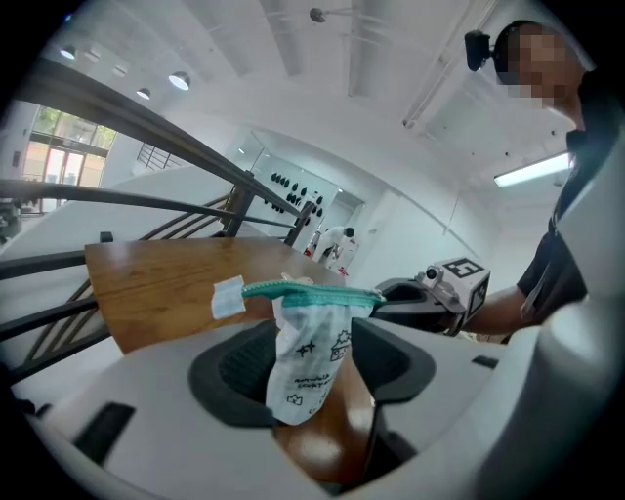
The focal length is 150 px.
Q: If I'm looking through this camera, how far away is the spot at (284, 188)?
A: 171.3 inches
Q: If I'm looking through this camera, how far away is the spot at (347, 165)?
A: 93.5 inches
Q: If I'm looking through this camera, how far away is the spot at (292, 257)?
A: 32.5 inches
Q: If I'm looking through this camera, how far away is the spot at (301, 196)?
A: 170.1 inches
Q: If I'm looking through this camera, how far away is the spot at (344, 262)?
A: 133.1 inches
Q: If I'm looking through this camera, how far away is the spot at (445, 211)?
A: 81.8 inches
